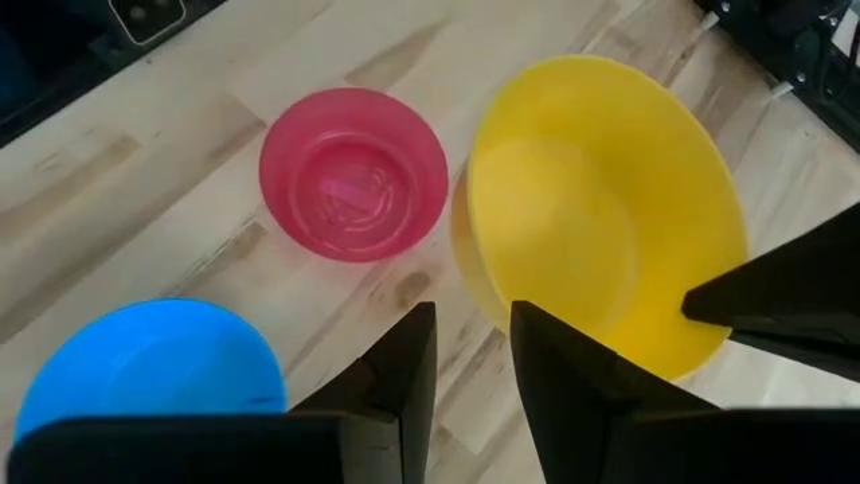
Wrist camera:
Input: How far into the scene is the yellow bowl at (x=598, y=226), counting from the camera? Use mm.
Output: 192 millimetres.
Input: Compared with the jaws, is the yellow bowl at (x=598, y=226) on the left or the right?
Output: Right.
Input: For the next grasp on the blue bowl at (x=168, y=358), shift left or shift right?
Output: Left.
